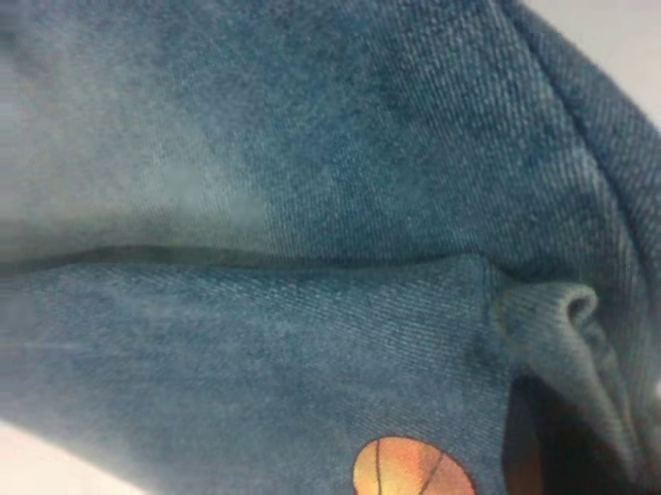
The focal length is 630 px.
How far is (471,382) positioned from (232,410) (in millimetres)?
68

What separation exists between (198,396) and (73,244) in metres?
0.06

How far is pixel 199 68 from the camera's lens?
0.15m

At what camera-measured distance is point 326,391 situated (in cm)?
16.1

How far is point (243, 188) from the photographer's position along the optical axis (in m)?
0.15

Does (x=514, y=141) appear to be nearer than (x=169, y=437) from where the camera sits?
Yes

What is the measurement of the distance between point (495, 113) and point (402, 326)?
50mm

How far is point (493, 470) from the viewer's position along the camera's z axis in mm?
145

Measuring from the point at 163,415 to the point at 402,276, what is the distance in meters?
0.08

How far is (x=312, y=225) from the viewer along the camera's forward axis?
0.502 feet

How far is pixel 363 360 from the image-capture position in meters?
0.15

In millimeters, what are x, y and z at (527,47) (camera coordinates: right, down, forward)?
(39, -40, 123)

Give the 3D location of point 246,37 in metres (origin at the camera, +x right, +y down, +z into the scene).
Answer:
(-0.018, -0.051, 0.148)

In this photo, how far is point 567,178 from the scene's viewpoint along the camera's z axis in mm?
123

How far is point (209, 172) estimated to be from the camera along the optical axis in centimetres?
15.7

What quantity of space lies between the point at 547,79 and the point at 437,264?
4.5cm

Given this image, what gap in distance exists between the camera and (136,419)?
0.18 metres

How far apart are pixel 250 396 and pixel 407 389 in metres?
0.04

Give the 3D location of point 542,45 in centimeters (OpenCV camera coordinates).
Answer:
(4.2, -4.0, 12.3)
